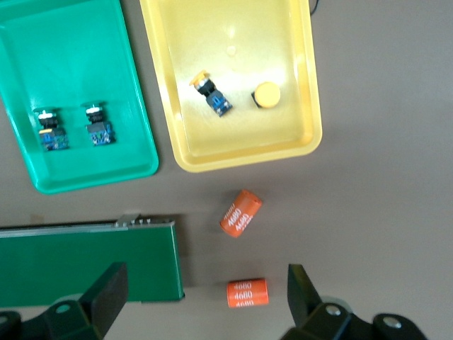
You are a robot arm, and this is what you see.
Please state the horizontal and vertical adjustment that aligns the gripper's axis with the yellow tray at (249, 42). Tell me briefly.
Approximately 50 millimetres to the right and 242 millimetres up.
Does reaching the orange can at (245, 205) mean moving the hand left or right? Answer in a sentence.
Pretty sure it's right.
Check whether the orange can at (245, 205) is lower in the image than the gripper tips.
No.
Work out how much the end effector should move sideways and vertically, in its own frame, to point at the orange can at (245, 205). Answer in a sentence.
To line the gripper up with the orange can at (245, 205) in its own frame, it should move 46 millimetres to the right and 42 millimetres down.
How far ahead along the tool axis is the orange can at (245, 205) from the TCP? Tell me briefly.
Something like 332 millimetres.
